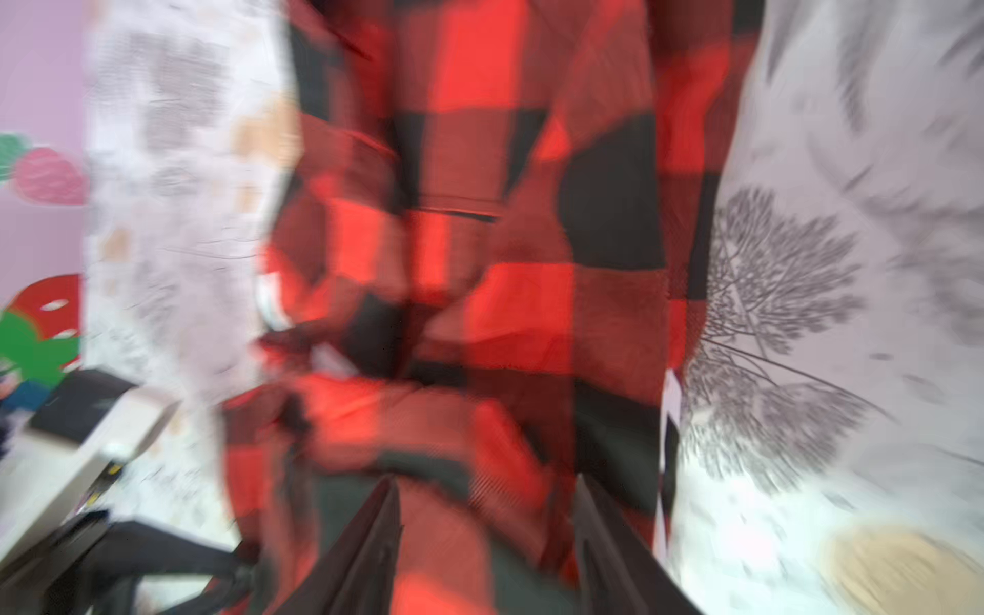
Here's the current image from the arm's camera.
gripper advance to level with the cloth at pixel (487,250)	3 inches.
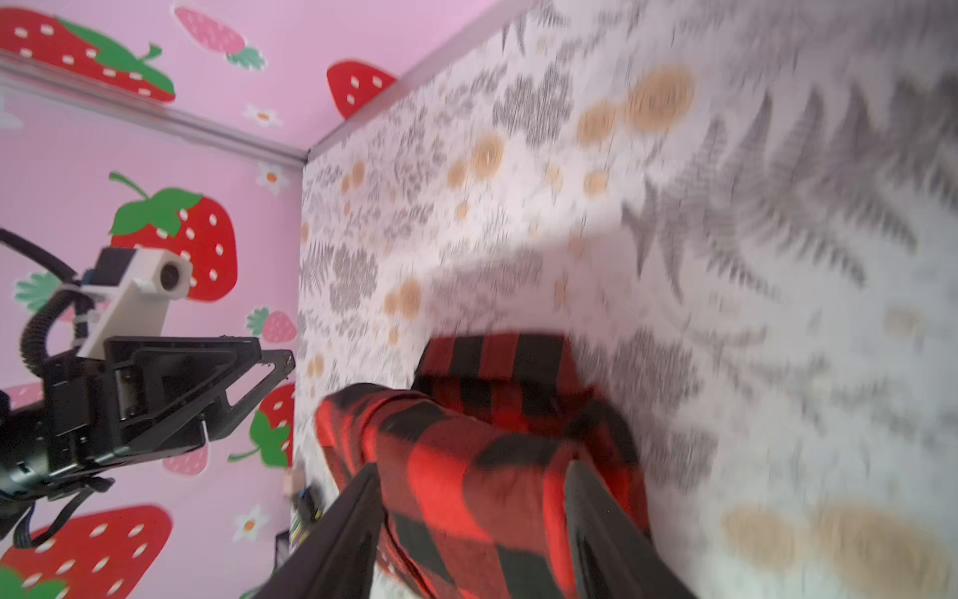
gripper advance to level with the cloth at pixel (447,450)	2 inches.
